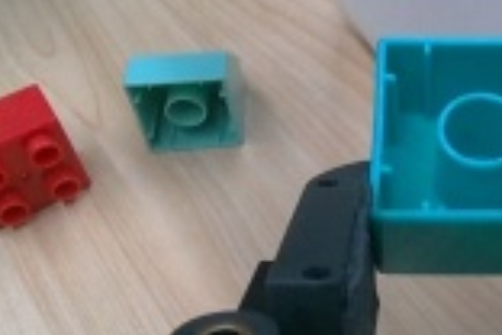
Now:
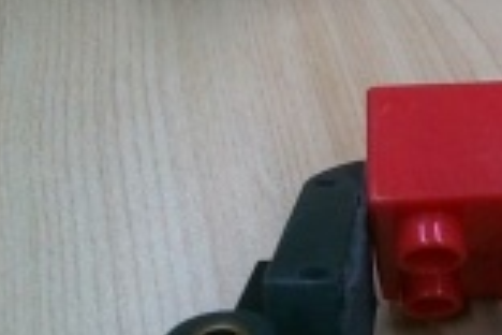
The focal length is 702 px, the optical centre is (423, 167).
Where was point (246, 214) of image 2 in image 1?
out of view
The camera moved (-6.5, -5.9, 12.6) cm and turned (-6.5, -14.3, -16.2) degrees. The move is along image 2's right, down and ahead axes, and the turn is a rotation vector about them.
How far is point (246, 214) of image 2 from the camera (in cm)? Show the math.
Same point in image 1: out of view, so can't triangulate
Estimated depth ≈ 12.3 cm
